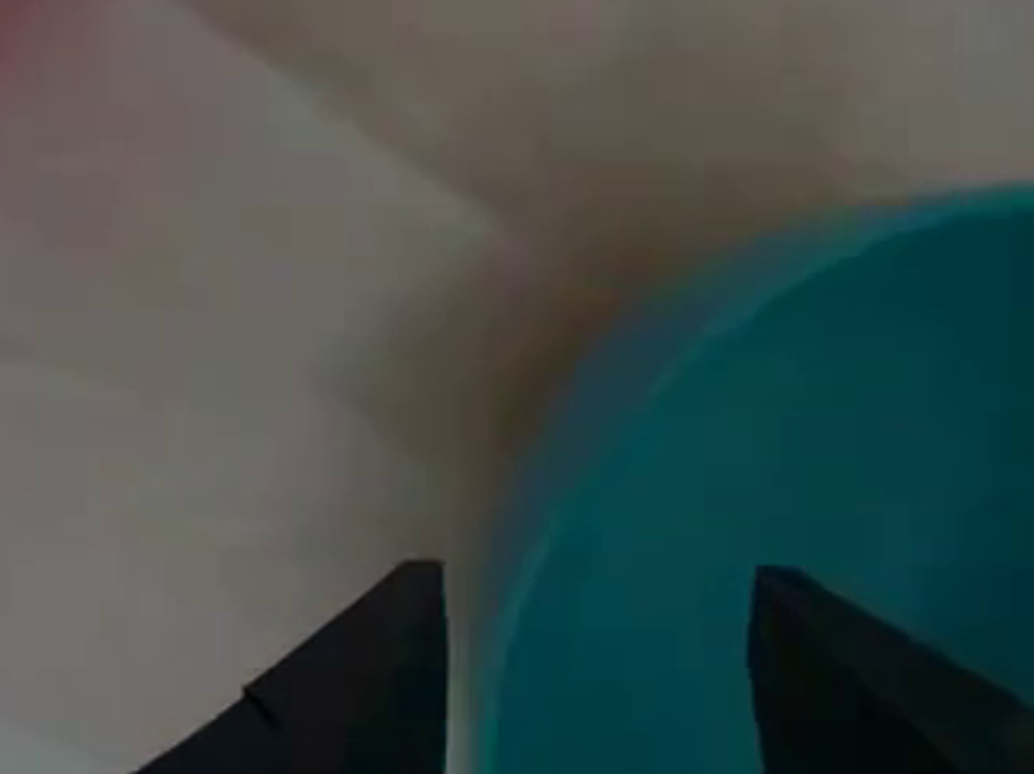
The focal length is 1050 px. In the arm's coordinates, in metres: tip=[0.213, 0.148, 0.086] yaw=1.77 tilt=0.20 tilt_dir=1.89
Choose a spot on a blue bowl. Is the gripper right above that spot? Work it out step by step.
Blue bowl: pixel (993, 403)
Going straight down, the gripper lands at: (451, 346)
Error right in the image ≈ 0.113 m
Error up in the image ≈ -0.013 m
Image right, in the arm's axes = (cos(yaw), sin(yaw)) = (cos(1.77), sin(1.77)) = (-0.198, 0.980)
Image up, in the arm's axes = (-sin(yaw), cos(yaw)) = (-0.980, -0.198)
Move = error right × image right + error up × image up = 0.113 × (-0.198, 0.980) + (-0.013) × (-0.980, -0.198) = (-0.010, 0.113) m
New position = tip + move = (0.213, 0.148) + (-0.010, 0.113) = (0.203, 0.261) m
Length of the move = √((-0.010)² + 0.113²) = 0.113 m
Lined up (within 0.02 m)? 0.113 ≥ 0.02, so no
